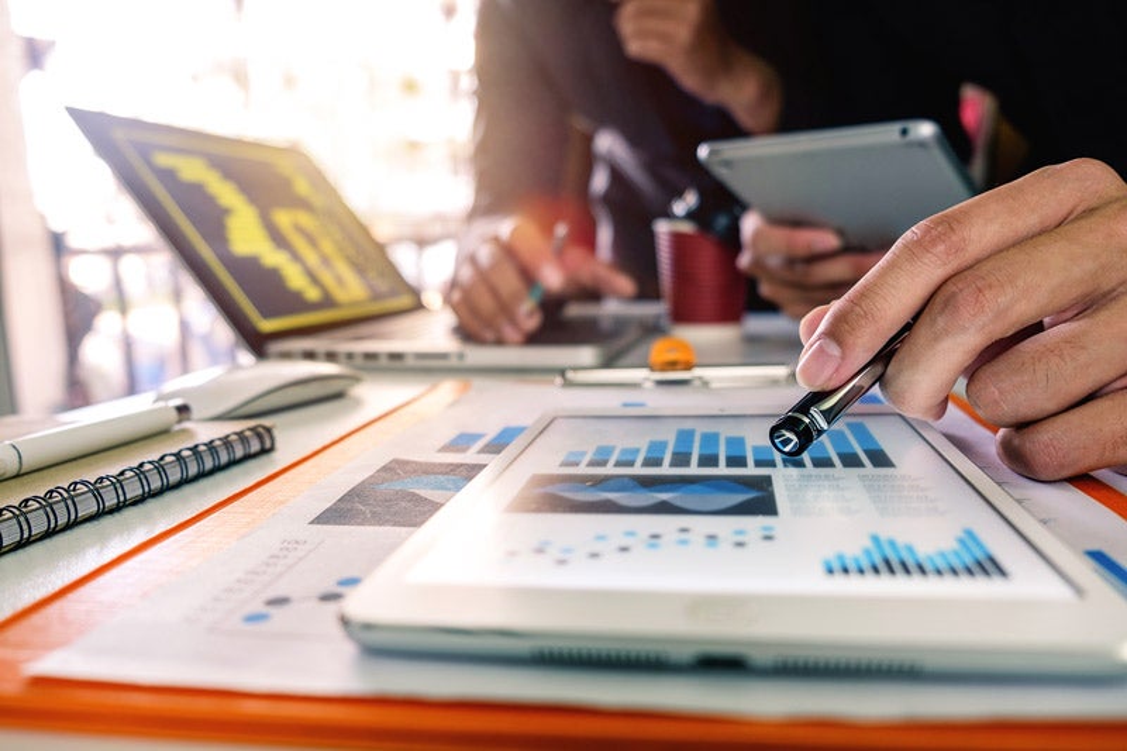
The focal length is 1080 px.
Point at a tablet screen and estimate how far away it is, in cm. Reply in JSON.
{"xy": [740, 513], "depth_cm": 30.7}
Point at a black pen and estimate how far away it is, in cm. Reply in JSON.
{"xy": [830, 403], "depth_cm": 33.9}
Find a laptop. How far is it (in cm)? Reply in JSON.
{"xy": [309, 257], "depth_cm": 71.1}
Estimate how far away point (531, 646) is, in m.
0.254
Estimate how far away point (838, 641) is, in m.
0.245
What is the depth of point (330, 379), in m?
0.526
